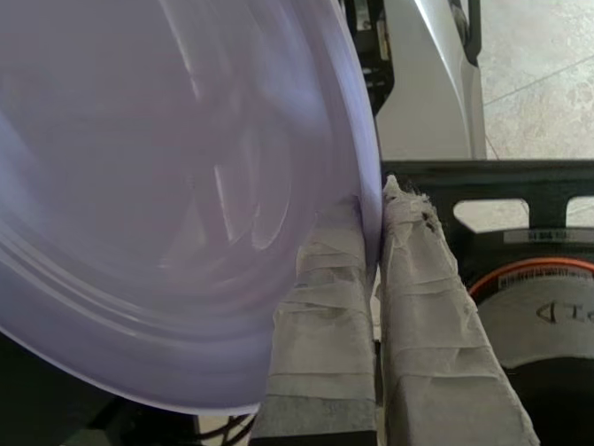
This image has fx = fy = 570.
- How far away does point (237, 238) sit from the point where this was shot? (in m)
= 0.203
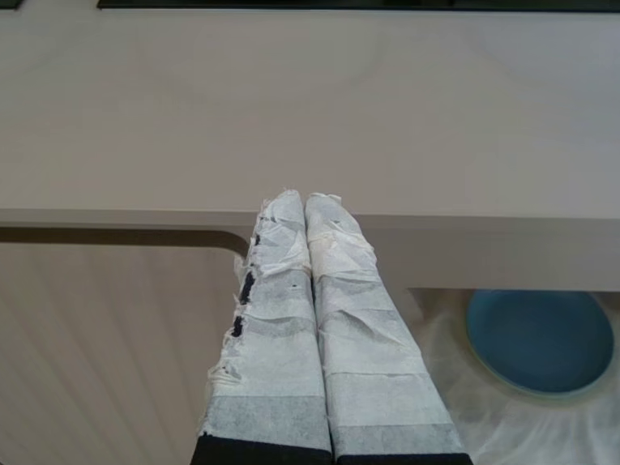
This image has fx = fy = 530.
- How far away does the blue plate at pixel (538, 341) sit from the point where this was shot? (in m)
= 0.749
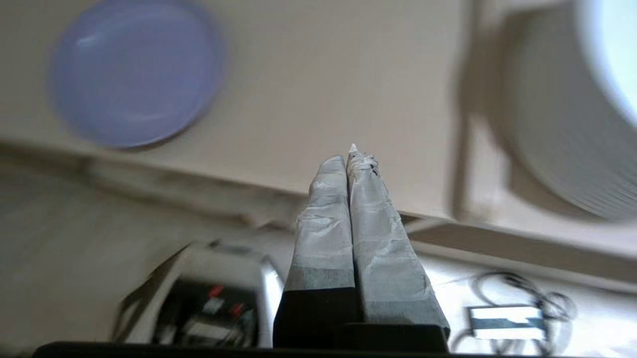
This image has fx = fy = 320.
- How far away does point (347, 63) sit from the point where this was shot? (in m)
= 0.342
